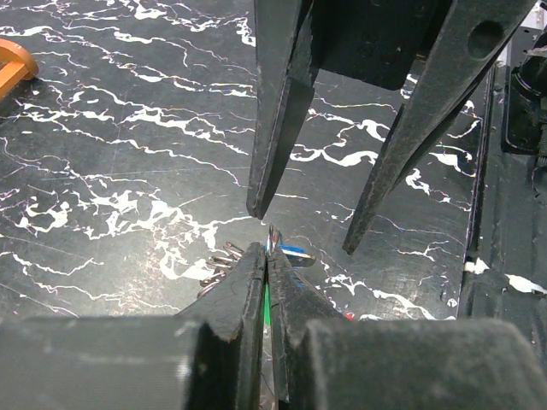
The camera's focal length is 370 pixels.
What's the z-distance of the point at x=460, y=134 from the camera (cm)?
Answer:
35.1 cm
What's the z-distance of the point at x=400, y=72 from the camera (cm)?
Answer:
15.5 cm
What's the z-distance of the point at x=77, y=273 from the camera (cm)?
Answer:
27.7 cm
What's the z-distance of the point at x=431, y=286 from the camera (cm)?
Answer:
26.9 cm
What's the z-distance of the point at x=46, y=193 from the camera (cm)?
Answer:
31.8 cm
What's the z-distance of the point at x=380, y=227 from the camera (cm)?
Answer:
29.6 cm
